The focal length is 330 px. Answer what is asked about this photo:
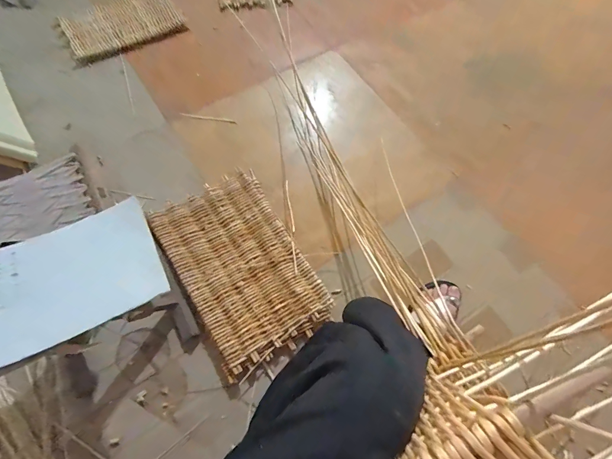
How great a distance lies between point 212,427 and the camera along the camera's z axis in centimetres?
64.7

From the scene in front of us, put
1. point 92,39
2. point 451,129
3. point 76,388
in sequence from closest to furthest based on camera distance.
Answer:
point 76,388 < point 92,39 < point 451,129

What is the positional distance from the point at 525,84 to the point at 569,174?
34.0 centimetres

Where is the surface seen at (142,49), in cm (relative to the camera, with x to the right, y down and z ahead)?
(-48.8, -53.8, 99.2)

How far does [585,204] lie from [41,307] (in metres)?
1.417

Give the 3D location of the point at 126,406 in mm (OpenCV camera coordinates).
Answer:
(-352, 349, 652)

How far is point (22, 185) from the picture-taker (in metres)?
0.509

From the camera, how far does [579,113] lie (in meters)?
1.064

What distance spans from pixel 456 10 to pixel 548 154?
604 mm

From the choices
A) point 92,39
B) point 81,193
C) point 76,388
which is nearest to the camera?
point 81,193

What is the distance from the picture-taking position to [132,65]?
100.5cm

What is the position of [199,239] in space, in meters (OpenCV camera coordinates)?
(-0.250, 0.023, 0.781)

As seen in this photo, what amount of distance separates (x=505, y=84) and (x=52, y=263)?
4.547ft

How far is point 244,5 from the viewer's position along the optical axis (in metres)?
1.078

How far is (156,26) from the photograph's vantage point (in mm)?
996

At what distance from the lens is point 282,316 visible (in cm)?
72.1

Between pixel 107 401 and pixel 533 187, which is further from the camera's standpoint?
pixel 533 187

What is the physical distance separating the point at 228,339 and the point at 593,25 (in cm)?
152.6

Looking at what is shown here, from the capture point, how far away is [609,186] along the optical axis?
1.032 metres

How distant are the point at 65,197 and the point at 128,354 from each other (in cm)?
35.4

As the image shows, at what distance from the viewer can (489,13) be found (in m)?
1.176

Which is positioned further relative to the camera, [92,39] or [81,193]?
[92,39]

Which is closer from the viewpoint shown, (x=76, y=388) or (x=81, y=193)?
(x=81, y=193)
